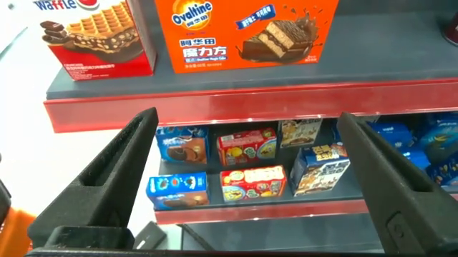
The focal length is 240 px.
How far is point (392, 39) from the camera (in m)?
0.304
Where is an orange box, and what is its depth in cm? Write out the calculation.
Pixel: (234, 34)
Edge pixels: (164, 36), (326, 36)
Size in pixels = 326 − 164 = 162 px
Actual size ≈ 17.1 cm
Depth = focal length × actual size / size in pixels = 240 × 17.1 / 162 = 25.3 cm
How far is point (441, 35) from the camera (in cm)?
30.7
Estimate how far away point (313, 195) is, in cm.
57.4
